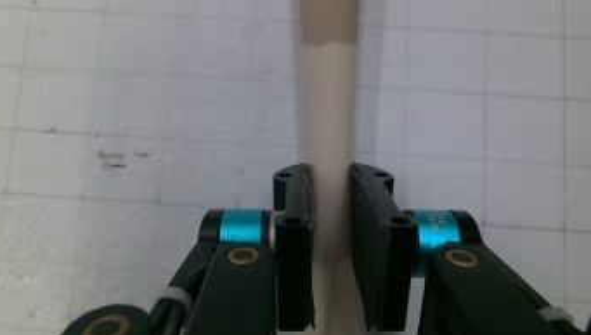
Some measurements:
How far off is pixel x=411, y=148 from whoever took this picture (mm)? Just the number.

113

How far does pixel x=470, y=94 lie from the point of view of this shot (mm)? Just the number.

115

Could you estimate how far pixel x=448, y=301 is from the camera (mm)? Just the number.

60

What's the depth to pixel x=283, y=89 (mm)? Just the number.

115

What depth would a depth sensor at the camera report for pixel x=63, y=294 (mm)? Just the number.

109

